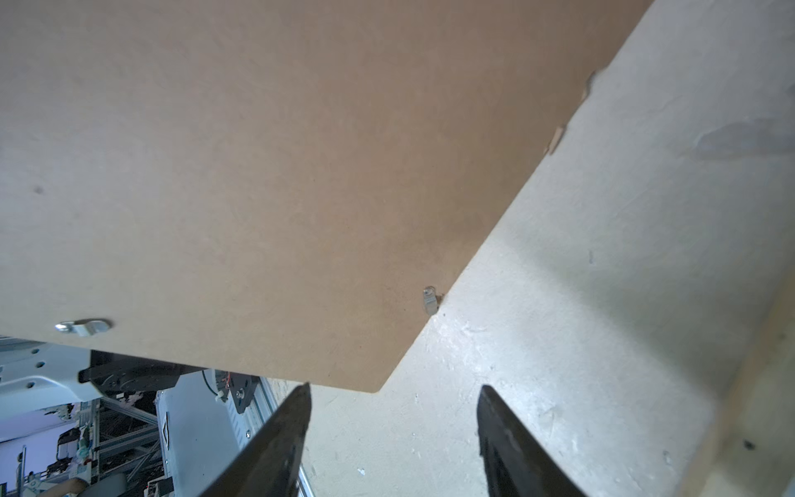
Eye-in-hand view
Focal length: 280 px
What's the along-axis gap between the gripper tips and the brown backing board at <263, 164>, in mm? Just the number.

49

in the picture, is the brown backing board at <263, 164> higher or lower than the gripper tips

higher

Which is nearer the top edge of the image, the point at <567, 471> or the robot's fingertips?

the robot's fingertips

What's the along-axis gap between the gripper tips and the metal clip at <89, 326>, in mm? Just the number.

35

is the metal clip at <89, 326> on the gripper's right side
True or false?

false

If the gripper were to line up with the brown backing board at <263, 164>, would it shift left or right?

left

